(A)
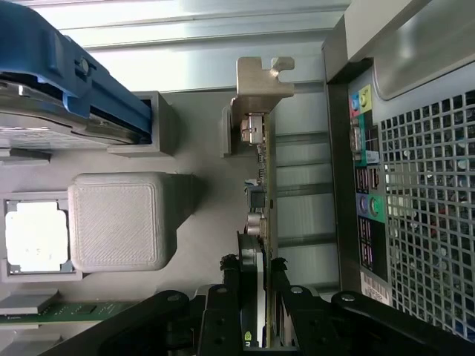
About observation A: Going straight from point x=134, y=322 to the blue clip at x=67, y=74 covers 7.6 cm.
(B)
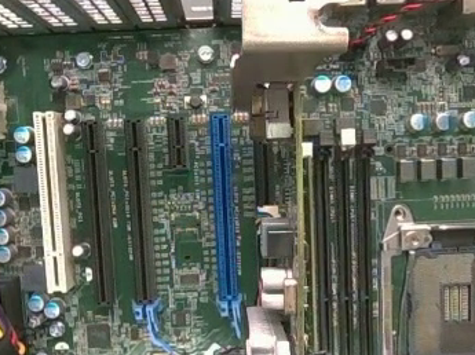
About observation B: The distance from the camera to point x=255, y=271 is 26.8 cm.
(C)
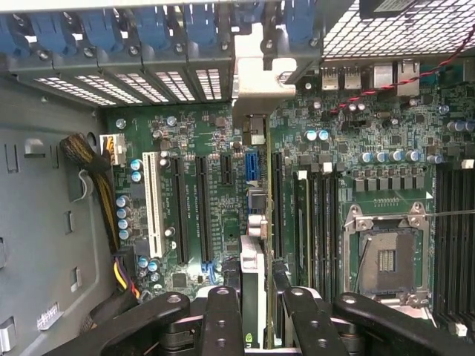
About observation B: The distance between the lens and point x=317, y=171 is 26.6 cm.
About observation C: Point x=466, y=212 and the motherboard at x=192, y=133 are 24.1 cm apart.
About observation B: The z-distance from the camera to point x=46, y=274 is 26.3 cm.
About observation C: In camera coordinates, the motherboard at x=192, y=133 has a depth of 24.2 cm.
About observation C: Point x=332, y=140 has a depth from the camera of 24.5 cm.
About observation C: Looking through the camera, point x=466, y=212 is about 24.5 cm away.
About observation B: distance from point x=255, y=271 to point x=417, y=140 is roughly 10.3 cm
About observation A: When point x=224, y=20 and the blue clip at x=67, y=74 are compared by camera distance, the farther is point x=224, y=20.
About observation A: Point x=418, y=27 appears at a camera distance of 14.4 cm.
